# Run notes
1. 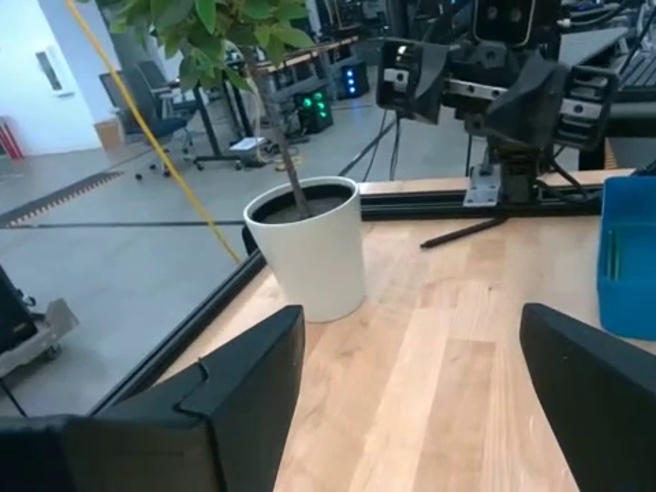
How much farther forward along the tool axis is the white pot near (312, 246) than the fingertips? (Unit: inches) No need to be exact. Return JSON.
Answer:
{"estimate_in": 13}
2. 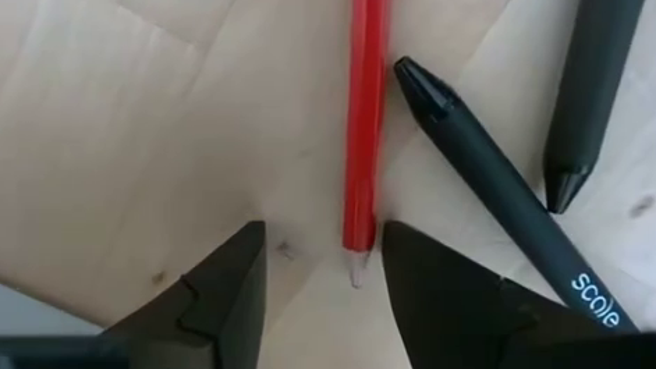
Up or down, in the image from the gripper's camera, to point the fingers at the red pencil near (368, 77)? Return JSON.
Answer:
{"estimate": "up"}
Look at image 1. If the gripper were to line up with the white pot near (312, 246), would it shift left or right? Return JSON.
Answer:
{"estimate": "left"}
